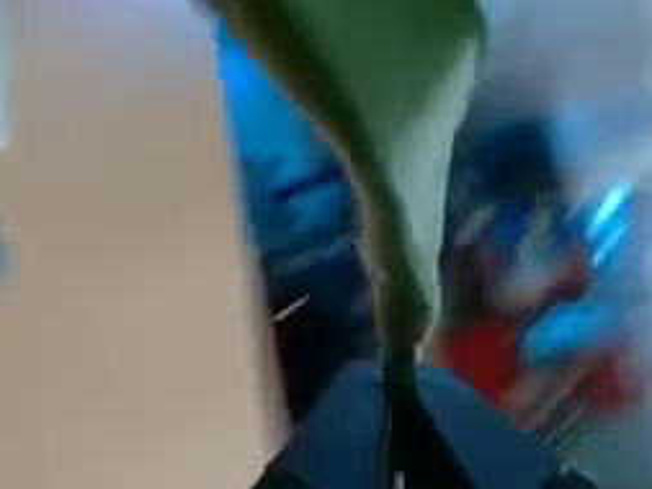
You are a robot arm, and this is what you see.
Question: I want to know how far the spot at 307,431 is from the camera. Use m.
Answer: 0.082 m

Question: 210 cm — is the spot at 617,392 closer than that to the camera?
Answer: no

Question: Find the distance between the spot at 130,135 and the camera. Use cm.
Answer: 105.2 cm

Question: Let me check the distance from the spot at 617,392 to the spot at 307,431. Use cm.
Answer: 454.2 cm

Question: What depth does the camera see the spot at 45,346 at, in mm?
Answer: 749 mm

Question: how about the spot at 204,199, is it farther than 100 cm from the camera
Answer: yes

